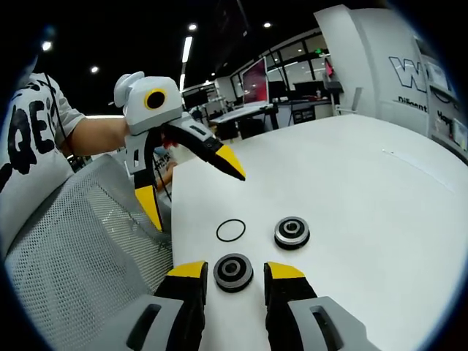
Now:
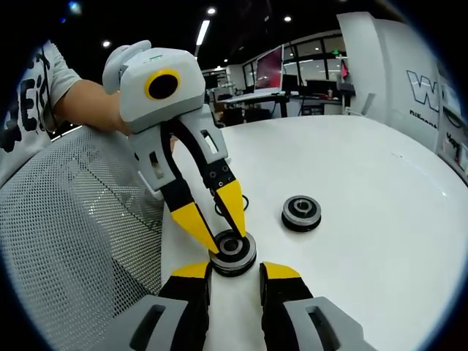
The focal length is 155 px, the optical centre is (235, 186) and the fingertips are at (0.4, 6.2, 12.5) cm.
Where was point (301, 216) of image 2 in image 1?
[291, 236]
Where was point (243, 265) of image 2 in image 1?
[242, 283]
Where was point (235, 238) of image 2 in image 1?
[234, 261]
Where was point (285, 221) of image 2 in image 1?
[277, 241]
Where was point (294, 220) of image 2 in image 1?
[285, 241]
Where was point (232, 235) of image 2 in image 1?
[232, 259]
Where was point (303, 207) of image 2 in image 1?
[292, 228]
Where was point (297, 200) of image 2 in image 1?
[286, 222]
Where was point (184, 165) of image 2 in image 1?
[183, 189]
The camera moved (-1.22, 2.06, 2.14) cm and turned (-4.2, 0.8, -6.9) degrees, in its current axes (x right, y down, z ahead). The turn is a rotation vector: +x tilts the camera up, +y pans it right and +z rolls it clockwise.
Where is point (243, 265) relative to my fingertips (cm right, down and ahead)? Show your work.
In image 1: (242, 283)
Lens distortion: too large to triangulate
Depth by eye ≈ 11.3 cm
Right of the camera ≈ 0.7 cm
Down from the camera ≈ 6.3 cm
From the fingertips = (right, down, depth) − fingertips = (0.7, 6.3, 11.3) − (0.4, 6.2, 12.5) = (0.3, 0.1, -1.2) cm
If I closed now, would that point be between the fingertips? yes
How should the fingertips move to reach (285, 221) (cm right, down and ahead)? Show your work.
In image 1: (277, 241)
Lens distortion: small
Corrected for the turn = (277, 241) rotated by (4.2, -0.8, 6.9) degrees = (268, 233)
Parallax in x = 268 − 285 = -17 px
Pixels from centre = 268 − 235 = 33 px
Depth = (focal length × move right − pixels from centre × move ahead) / parallax = (155 × (-1.22) − 33 × 2.14) / (-17) = (-189.1 − 70.62) / (-17) = -259.72 / (-17) = 15.3 cm
Right of the camera ≈ 5.2 cm
Down from the camera ≈ 3.6 cm
From the fingertips = (right, down, depth) − fingertips = (5.2, 3.6, 15.3) − (0.4, 6.2, 12.5) = (4.8, -2.6, 2.8) cm
If I closed now, would that point be between the fingertips? no
